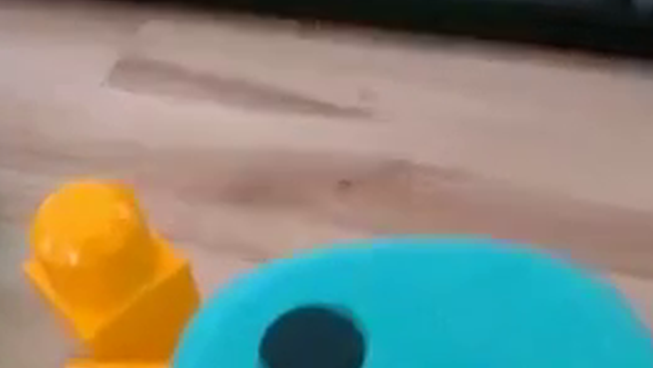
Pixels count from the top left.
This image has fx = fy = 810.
What depth does the camera see the spot at pixel <331, 43> at?
Answer: about 12.4 inches
What distance is the spot at pixel <264, 165> from the camera at?
Answer: about 10.7 inches
I need to know: is the spot at pixel <276, 274> nearer the camera than the spot at pixel <383, 6> is? Return a boolean.
Answer: true
The spot at pixel <60, 247> is less than 17 inches from camera, true? Return a boolean.
Answer: true
